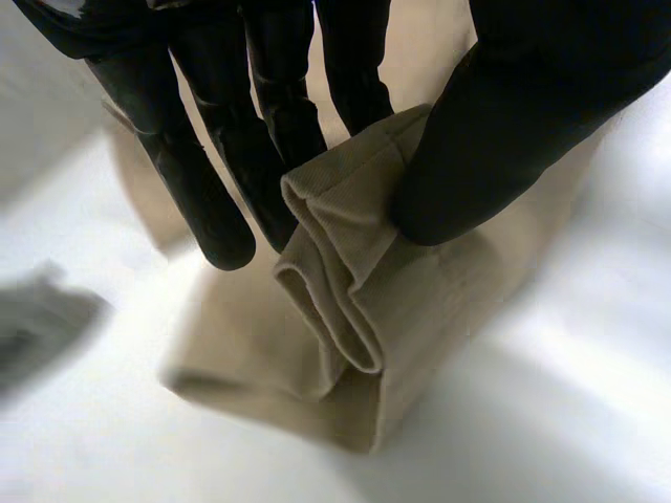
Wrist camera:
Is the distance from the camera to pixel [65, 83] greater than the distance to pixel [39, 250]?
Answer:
yes
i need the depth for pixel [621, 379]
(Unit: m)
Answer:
roughly 0.156 m
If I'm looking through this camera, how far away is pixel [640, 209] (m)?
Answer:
roughly 0.196 m
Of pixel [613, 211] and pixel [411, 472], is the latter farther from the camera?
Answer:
no
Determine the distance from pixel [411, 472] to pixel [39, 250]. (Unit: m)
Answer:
roughly 0.450 m
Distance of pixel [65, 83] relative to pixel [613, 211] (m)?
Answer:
roughly 0.761 m
